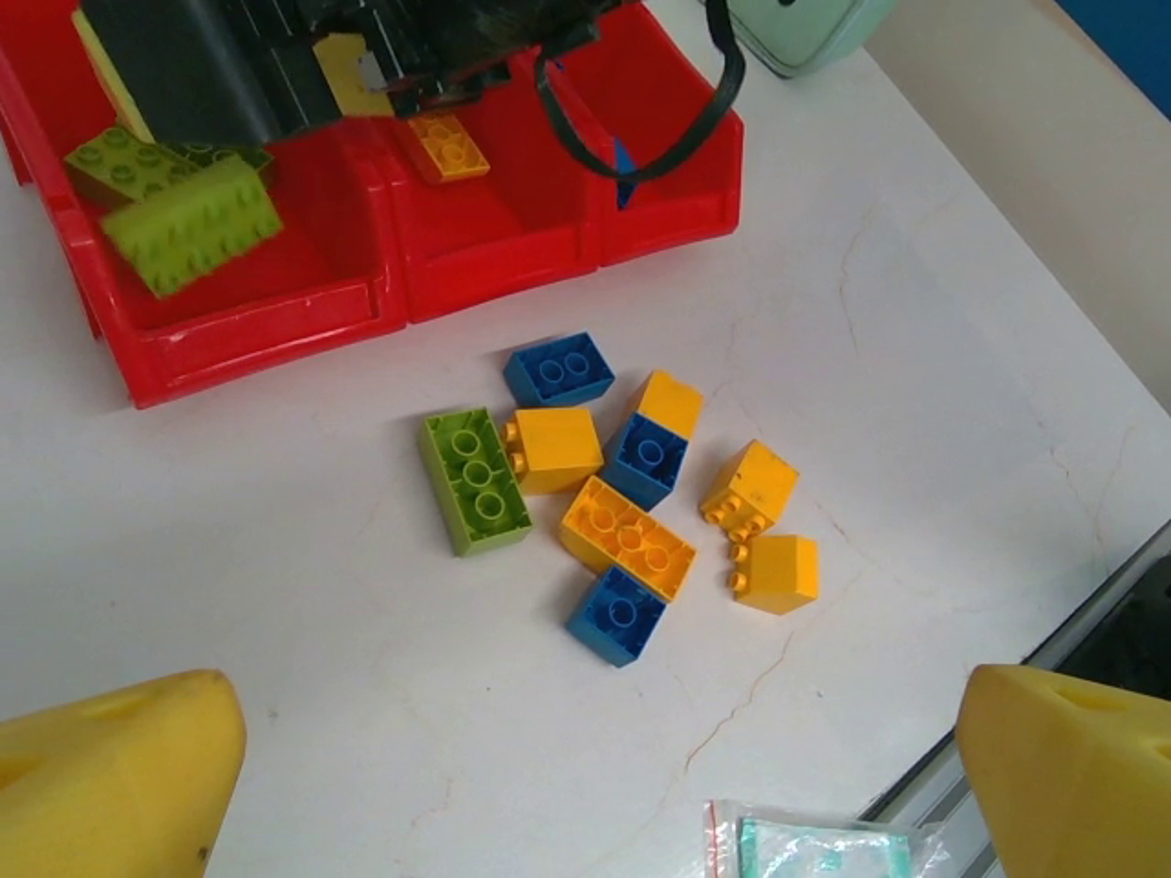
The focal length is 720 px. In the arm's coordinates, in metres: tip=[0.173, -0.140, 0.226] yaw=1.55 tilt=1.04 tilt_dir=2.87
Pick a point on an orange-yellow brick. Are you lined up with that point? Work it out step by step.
Orange-yellow brick: at (553, 447)
Going straight down, the gripper lands at: (374, 813)
Offset right in the picture ≈ 0.057 m
Offset up in the picture ≈ 0.152 m
Picture right, in the arm's axes = (cos(yaw), sin(yaw)) = (cos(1.55), sin(1.55)) = (0.021, 1.000)
Picture up, in the arm's axes = (-sin(yaw), cos(yaw)) = (-1.000, 0.021)
Move = offset right × picture right + offset up × picture up = 0.057 × (0.021, 1.000) + 0.152 × (-1.000, 0.021) = (-0.151, 0.060) m
Target = tip + move = (0.173, -0.140) + (-0.151, 0.060) = (0.022, -0.080) m
Length of the move = √((-0.151)² + 0.060²) = 0.162 m
Lined up (within 0.02 m)? 0.162 ≥ 0.02, so no
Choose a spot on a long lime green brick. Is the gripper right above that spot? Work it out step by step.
Long lime green brick: at (476, 480)
Going straight down, the gripper lands at: (374, 813)
Offset right in the picture ≈ 0.025 m
Offset up in the picture ≈ 0.138 m
Picture right, in the arm's axes = (cos(yaw), sin(yaw)) = (cos(1.55), sin(1.55)) = (0.021, 1.000)
Picture up, in the arm's axes = (-sin(yaw), cos(yaw)) = (-1.000, 0.021)
Move = offset right × picture right + offset up × picture up = 0.025 × (0.021, 1.000) + 0.138 × (-1.000, 0.021) = (-0.137, 0.028) m
Target = tip + move = (0.173, -0.140) + (-0.137, 0.028) = (0.036, -0.112) m
Length of the move = √((-0.137)² + 0.028²) = 0.140 m
Lined up (within 0.02 m)? 0.140 ≥ 0.02, so no
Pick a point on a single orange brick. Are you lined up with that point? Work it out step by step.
Single orange brick: at (447, 147)
Going straight down, the gripper lands at: (374, 813)
Offset right in the picture ≈ -0.012 m (as if seen from straight overhead; perspective puts the point's pixel right of the landing spot)
Offset up in the picture ≈ 0.337 m
Picture right, in the arm's axes = (cos(yaw), sin(yaw)) = (cos(1.55), sin(1.55)) = (0.021, 1.000)
Picture up, in the arm's axes = (-sin(yaw), cos(yaw)) = (-1.000, 0.021)
Move = offset right × picture right + offset up × picture up = -0.012 × (0.021, 1.000) + 0.337 × (-1.000, 0.021) = (-0.337, -0.005) m
Target = tip + move = (0.173, -0.140) + (-0.337, -0.005) = (-0.164, -0.145) m
Length of the move = √((-0.337)² + (-0.005)²) = 0.337 m
Lined up (within 0.02 m)? 0.337 ≥ 0.02, so no
